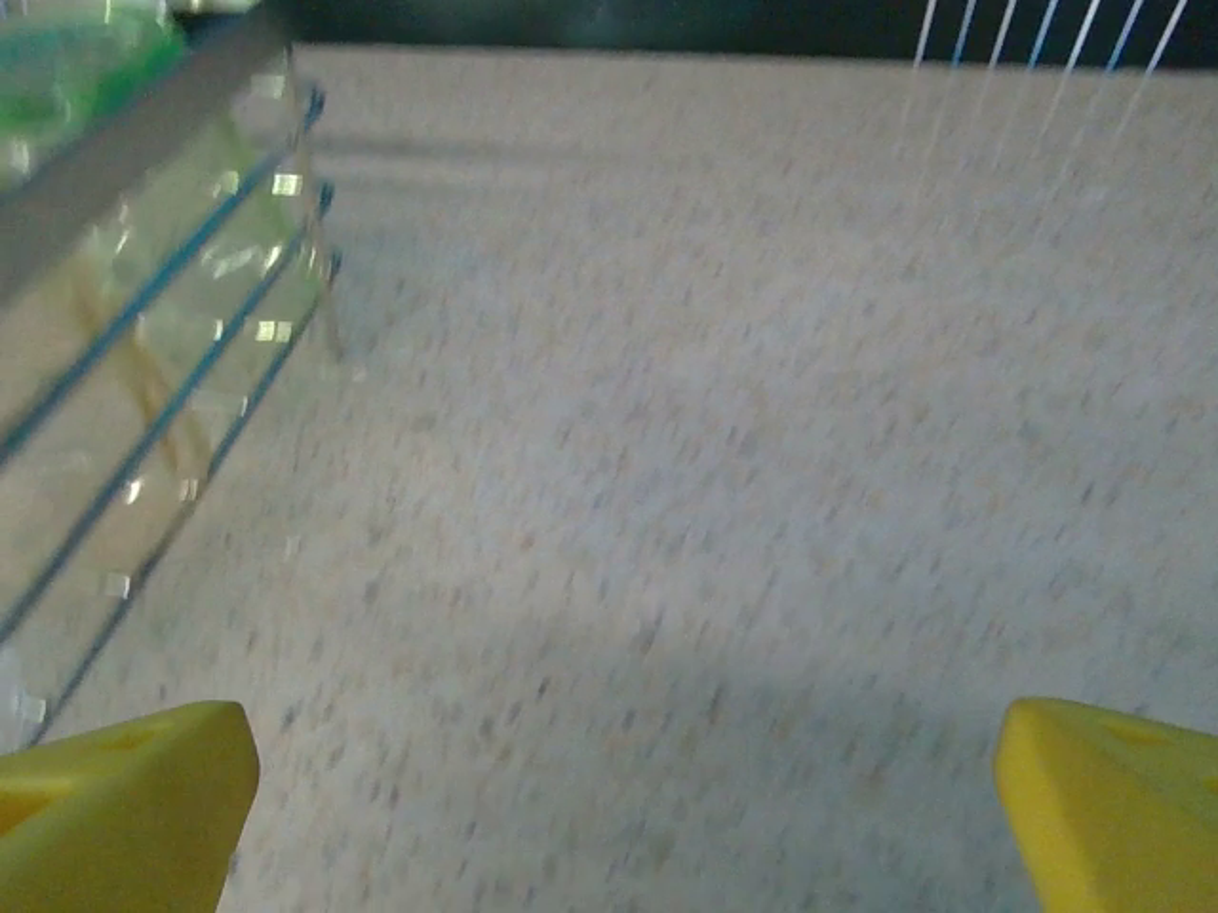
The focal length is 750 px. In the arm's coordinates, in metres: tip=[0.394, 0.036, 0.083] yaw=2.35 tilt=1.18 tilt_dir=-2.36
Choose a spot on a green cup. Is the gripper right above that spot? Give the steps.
Green cup: at (77, 65)
Spot straight below the gripper: (631, 884)
Error right in the picture: about -0.120 m
Error up in the picture: about 0.142 m
Picture right, in the arm's axes = (cos(yaw), sin(yaw)) = (cos(2.35), sin(2.35)) = (-0.703, 0.711)
Picture up, in the arm's axes = (-sin(yaw), cos(yaw)) = (-0.711, -0.703)
Move = error right * picture right + error up * picture up = -0.120 * (-0.703, 0.711) + 0.142 * (-0.711, -0.703) = (-0.017, -0.185) m
Goal = tip + move = (0.394, 0.036) + (-0.017, -0.185) = (0.377, -0.149) m
Length of the move = sqrt((-0.017)^2 + (-0.185)^2) = 0.186 m
Lined up (within 0.02 m)? 0.186 >= 0.02, so no
